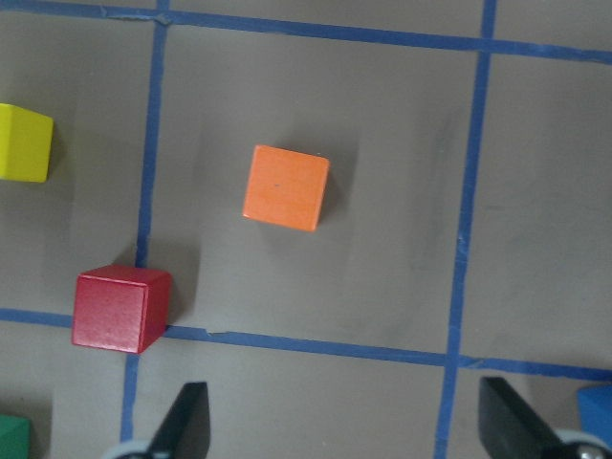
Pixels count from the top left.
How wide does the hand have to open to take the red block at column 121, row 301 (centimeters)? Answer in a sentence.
It's about 6.4 cm across.
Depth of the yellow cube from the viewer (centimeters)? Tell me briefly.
Somewhere near 30.9 cm.
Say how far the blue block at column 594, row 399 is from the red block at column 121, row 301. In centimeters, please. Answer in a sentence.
That's roughly 34.5 cm.
